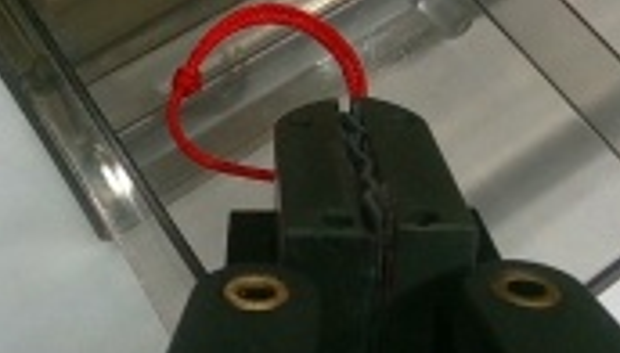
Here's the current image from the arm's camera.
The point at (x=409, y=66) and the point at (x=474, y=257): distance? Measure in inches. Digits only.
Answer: 6
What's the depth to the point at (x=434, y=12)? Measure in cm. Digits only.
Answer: 22
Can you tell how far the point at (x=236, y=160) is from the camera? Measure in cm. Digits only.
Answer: 20
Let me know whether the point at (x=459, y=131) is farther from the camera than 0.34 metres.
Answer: No
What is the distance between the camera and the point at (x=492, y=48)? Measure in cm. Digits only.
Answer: 22
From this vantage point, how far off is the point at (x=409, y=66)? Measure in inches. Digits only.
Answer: 9
